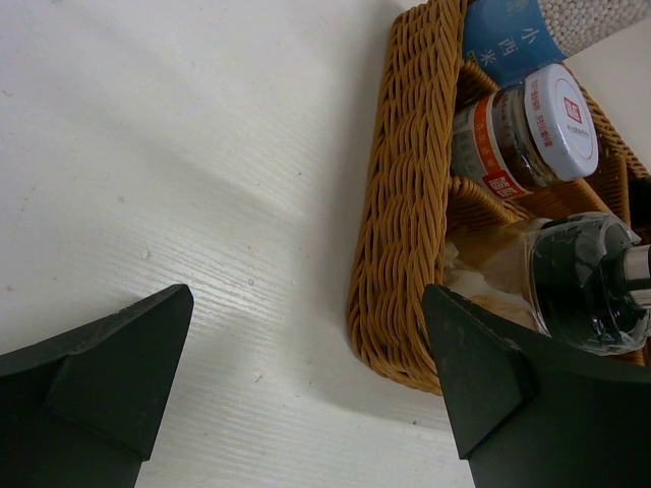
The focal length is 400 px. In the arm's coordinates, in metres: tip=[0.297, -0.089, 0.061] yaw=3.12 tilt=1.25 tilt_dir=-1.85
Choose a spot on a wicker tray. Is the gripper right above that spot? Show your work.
Wicker tray: at (417, 202)
Going straight down, the gripper lands at: (243, 308)
Gap right in the image ≈ 0.065 m
Gap up in the image ≈ 0.052 m
Image right, in the arm's axes = (cos(yaw), sin(yaw)) = (cos(3.12), sin(3.12)) = (-1.000, 0.022)
Image up, in the arm's axes = (-sin(yaw), cos(yaw)) = (-0.022, -1.000)
Move = gap right · image right + gap up · image up = 0.065 · (-1.000, 0.022) + 0.052 · (-0.022, -1.000) = (-0.066, -0.051) m
New position = tip + move = (0.297, -0.089) + (-0.066, -0.051) = (0.231, -0.140) m
Distance to move = √((-0.066)² + (-0.051)²) = 0.083 m
Lined up (within 0.02 m)? 0.083 ≥ 0.02, so no
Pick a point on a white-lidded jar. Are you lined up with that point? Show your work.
White-lidded jar: at (525, 139)
Going straight down, the gripper lands at: (243, 308)
Gap right in the image ≈ 0.103 m
Gap up in the image ≈ 0.082 m
Image right, in the arm's axes = (cos(yaw), sin(yaw)) = (cos(3.12), sin(3.12)) = (-1.000, 0.022)
Image up, in the arm's axes = (-sin(yaw), cos(yaw)) = (-0.022, -1.000)
Move = gap right · image right + gap up · image up = 0.103 · (-1.000, 0.022) + 0.082 · (-0.022, -1.000) = (-0.105, -0.080) m
New position = tip + move = (0.297, -0.089) + (-0.105, -0.080) = (0.192, -0.169) m
Distance to move = √((-0.105)² + (-0.080)²) = 0.132 m
Lined up (within 0.02 m)? 0.132 ≥ 0.02, so no
